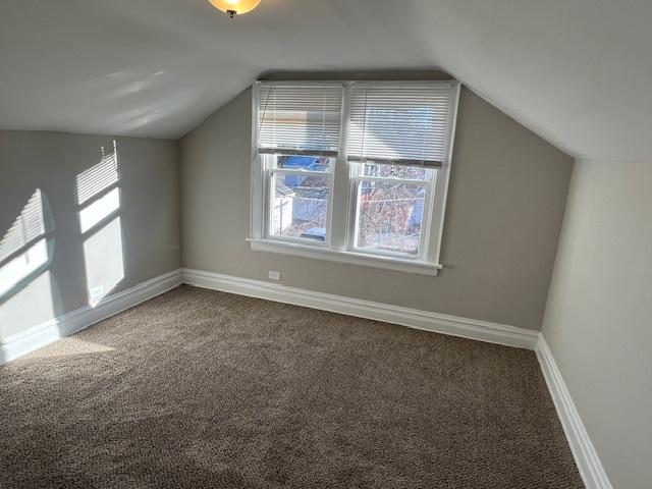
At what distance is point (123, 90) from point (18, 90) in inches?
23.4

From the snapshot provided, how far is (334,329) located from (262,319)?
64 cm

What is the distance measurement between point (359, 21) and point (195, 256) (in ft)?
9.42

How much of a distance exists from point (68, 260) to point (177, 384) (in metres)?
1.36

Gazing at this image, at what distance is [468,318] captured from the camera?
3.23 m

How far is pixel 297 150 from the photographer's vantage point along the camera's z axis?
3.44 m

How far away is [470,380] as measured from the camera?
2.61m

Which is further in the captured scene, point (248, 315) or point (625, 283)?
point (248, 315)

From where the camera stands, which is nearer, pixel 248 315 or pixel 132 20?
pixel 132 20

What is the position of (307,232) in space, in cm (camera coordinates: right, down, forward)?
(-18, -11, 368)

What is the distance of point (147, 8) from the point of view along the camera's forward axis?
5.97 feet

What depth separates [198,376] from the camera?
98.7 inches

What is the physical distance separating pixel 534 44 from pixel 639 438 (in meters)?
1.47

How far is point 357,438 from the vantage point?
204 centimetres

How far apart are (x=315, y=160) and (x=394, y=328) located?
5.35 feet

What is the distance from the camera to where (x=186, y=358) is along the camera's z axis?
8.91ft

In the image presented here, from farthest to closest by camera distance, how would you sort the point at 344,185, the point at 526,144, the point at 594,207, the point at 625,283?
the point at 344,185 → the point at 526,144 → the point at 594,207 → the point at 625,283

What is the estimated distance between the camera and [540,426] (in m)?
2.19

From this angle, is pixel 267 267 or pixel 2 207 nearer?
pixel 2 207

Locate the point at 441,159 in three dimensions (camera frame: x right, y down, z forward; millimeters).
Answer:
(902, -664, 3047)

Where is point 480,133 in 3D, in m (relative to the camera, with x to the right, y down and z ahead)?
(1.16, -0.83, 2.93)

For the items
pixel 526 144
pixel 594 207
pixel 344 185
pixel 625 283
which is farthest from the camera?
pixel 344 185

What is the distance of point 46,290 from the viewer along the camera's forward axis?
2.78 m
